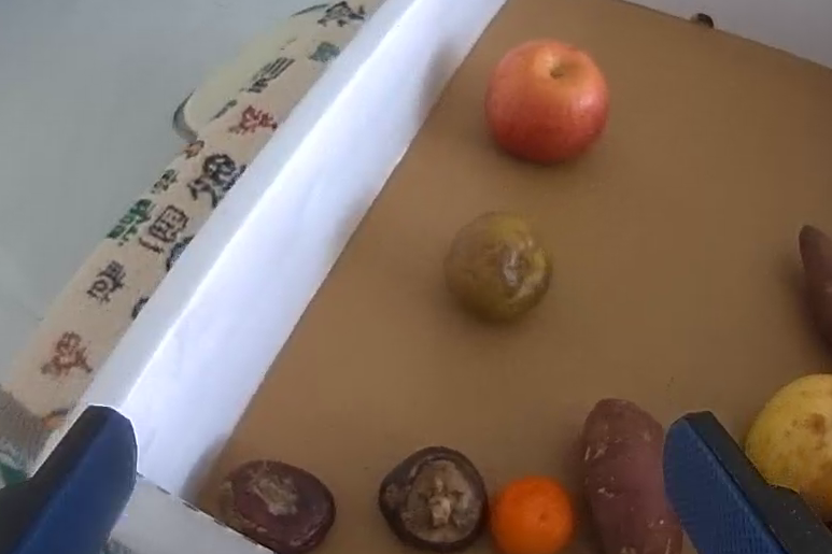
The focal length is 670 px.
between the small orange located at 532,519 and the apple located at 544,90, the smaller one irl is the small orange.
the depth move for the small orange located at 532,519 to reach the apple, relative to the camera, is farther
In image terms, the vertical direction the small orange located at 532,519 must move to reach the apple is up.
